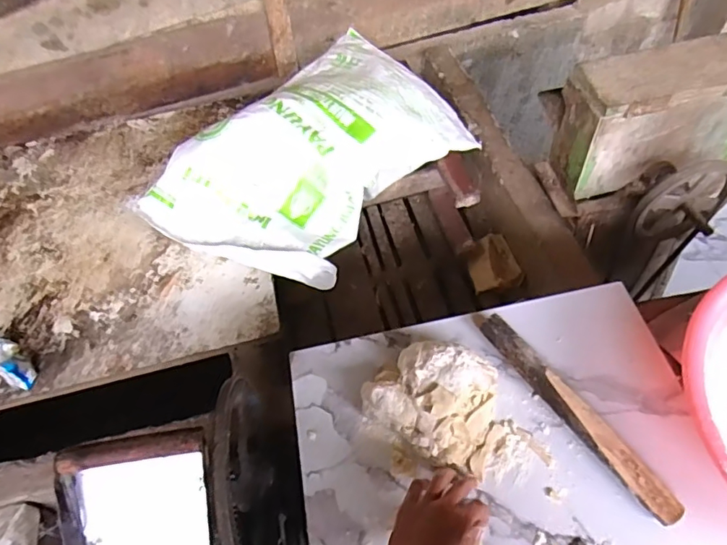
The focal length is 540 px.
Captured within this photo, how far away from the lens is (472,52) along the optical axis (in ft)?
5.243

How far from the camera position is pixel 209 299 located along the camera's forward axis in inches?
42.23

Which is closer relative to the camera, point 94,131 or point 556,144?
point 556,144

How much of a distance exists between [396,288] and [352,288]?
0.104m

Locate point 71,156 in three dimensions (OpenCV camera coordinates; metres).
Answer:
(-0.749, -0.298, 1.375)

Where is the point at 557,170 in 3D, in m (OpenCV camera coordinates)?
(0.405, -0.213, 1.118)

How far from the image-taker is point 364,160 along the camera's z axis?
3.510 ft

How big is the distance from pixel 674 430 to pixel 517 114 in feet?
4.642

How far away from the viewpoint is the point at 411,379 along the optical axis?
66.1 cm

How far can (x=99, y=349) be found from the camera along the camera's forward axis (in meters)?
1.029

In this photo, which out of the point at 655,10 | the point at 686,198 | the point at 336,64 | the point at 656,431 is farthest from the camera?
the point at 655,10

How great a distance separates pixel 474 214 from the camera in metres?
1.360

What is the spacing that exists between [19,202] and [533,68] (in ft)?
4.991

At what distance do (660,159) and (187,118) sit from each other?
1134 millimetres

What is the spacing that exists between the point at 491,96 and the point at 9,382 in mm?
1514

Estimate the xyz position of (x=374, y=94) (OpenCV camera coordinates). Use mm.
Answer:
(23, -369, 1110)

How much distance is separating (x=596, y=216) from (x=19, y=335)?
3.880 ft

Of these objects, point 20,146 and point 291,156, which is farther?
point 20,146

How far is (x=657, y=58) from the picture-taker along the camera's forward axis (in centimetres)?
97.7

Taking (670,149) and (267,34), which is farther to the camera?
(267,34)

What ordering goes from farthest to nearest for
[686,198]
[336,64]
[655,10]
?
[655,10] → [336,64] → [686,198]

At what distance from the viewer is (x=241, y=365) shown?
103.3 centimetres

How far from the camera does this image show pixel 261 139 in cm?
108.5
